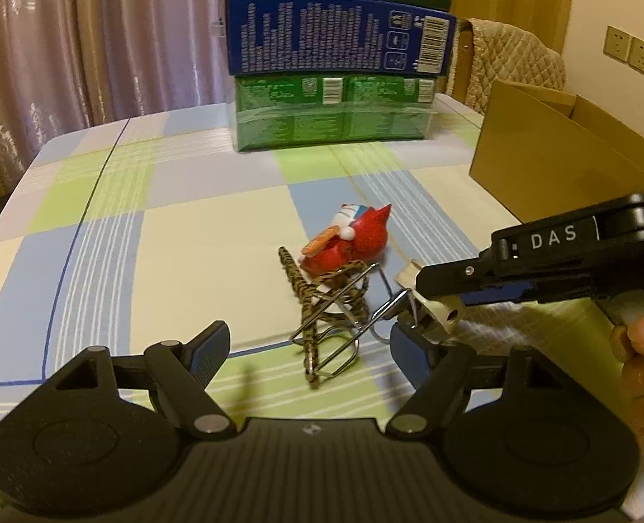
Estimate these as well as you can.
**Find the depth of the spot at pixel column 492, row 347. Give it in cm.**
21.5 cm.

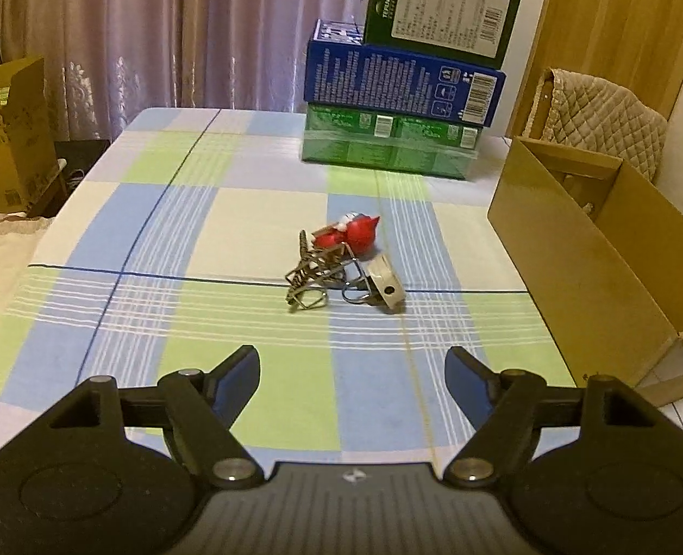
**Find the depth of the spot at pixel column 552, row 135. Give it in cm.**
72.5 cm.

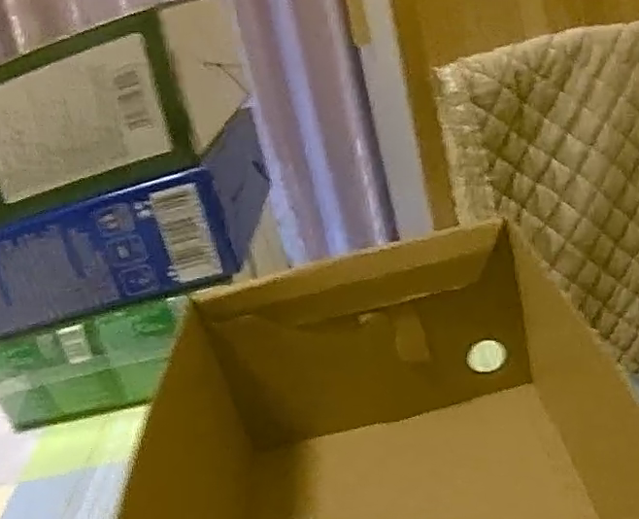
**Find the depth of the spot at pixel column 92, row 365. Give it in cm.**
61.2 cm.

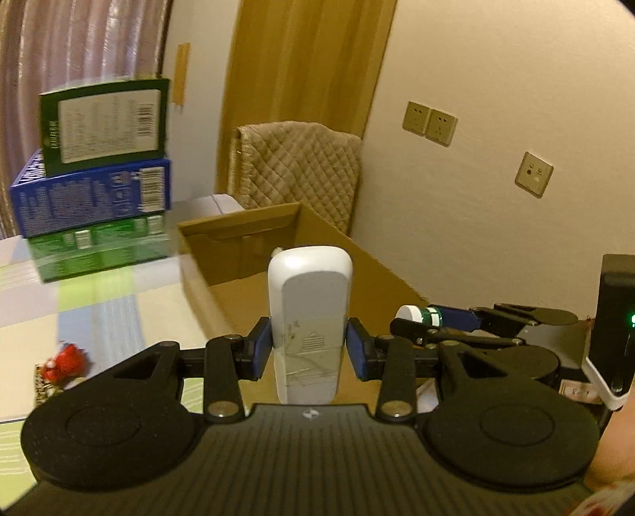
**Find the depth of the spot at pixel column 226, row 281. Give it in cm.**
48.2 cm.

